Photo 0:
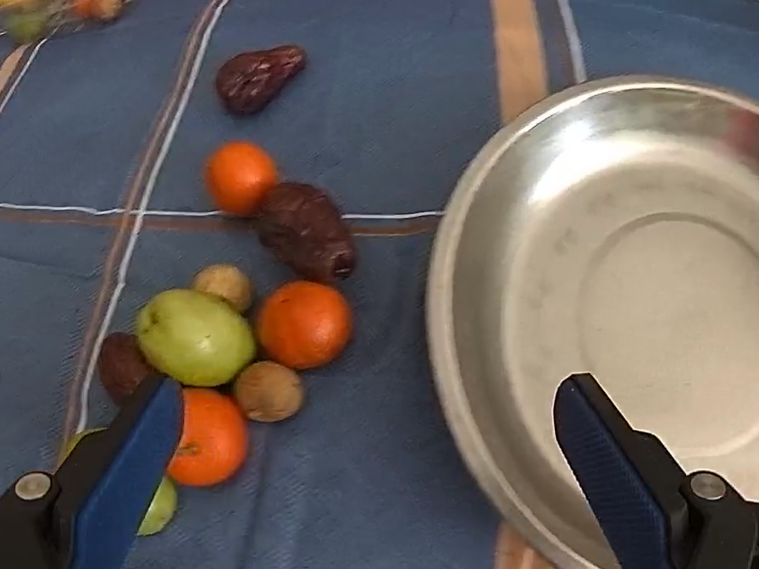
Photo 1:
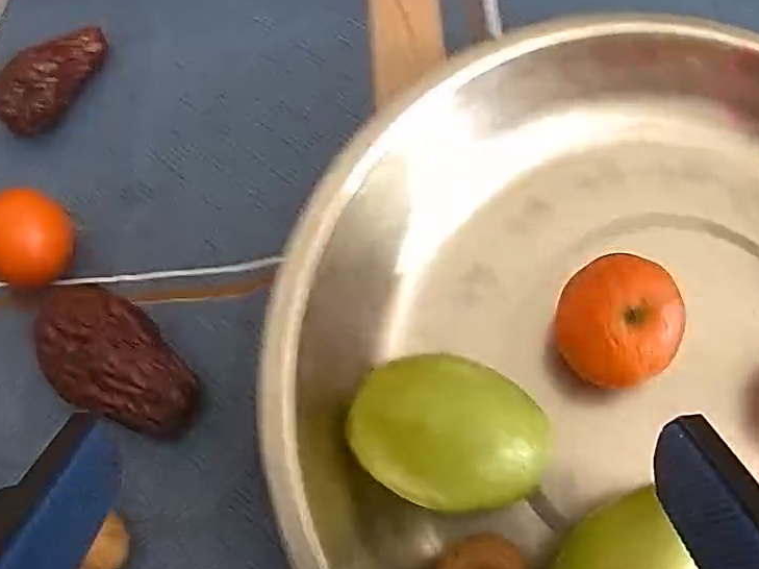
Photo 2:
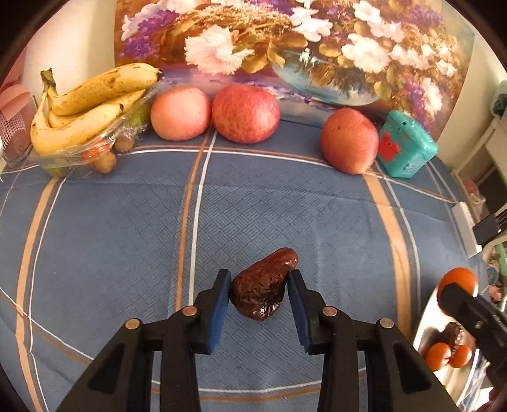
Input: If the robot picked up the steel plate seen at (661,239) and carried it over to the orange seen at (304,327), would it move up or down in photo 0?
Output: Down.
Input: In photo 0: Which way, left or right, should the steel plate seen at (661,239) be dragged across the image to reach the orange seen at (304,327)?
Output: Left.
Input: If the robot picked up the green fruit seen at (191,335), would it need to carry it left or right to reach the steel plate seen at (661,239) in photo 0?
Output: Right.
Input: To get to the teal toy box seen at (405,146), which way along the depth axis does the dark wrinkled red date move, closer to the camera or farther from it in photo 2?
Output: Farther.
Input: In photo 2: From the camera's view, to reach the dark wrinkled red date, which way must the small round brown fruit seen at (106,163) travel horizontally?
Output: Right.
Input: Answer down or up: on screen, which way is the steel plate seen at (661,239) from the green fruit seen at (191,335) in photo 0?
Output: Up.
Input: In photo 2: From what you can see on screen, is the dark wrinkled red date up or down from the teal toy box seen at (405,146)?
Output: Down.
